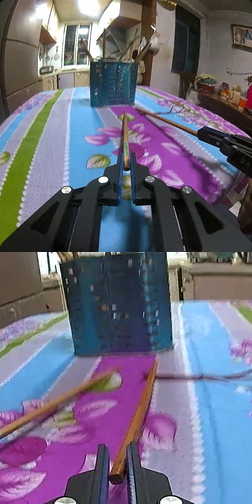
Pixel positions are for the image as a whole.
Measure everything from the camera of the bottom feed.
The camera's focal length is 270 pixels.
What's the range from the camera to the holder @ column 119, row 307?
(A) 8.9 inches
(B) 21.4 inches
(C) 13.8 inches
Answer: (C)
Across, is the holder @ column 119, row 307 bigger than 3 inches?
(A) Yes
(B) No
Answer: (A)
